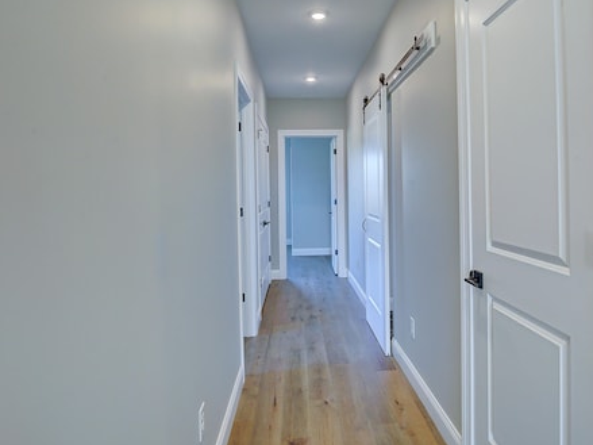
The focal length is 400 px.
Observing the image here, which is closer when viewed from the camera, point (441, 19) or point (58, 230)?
point (58, 230)

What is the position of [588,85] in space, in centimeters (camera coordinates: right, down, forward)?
(73, -34, 93)

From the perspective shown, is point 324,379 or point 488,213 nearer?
point 488,213

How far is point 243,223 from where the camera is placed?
3.47 meters

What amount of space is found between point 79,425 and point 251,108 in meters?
3.04

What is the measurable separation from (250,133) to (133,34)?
2.55m

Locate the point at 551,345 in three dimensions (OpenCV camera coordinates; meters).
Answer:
(0.75, 0.36, 1.15)

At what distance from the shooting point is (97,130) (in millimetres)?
845

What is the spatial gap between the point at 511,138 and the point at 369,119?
2375mm

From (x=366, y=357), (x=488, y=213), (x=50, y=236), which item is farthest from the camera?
(x=366, y=357)

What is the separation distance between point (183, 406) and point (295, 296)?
3.54 meters

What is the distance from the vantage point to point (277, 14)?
2.95m

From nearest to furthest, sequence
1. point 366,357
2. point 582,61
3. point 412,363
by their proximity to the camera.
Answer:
point 582,61 → point 412,363 → point 366,357

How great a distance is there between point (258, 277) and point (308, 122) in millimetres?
2600

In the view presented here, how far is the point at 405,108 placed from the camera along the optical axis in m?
2.53

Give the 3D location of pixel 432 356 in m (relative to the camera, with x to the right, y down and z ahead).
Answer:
(0.75, 0.73, 2.19)

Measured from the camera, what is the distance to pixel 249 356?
317 cm

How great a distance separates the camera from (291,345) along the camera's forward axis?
3.37 metres

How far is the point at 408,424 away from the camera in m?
2.18

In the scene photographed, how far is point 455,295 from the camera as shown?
6.02ft

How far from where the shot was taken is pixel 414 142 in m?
2.37

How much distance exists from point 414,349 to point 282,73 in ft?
10.7

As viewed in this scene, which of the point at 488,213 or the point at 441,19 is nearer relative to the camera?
the point at 488,213
